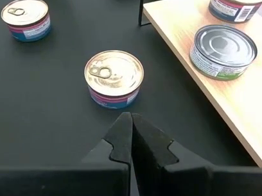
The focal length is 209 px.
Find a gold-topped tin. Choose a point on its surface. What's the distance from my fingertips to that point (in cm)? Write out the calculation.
Where the fingertips would meet: at (132, 120), depth ≈ 10.9 cm
Gold-topped tin: at (113, 77), depth ≈ 29.7 cm
Forward = object depth − fingertip depth = 29.7 − 10.9 = 18.8 cm
Right of the fingertips ≈ -0.9 cm
Down from the fingertips ≈ -2.9 cm
Distance = √(forward² + right² + down²) = √(18.8² + (-0.9)² + (-2.9)²) = 19.0 cm
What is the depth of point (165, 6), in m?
0.401
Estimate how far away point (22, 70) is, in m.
0.358
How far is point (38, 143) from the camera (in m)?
0.282
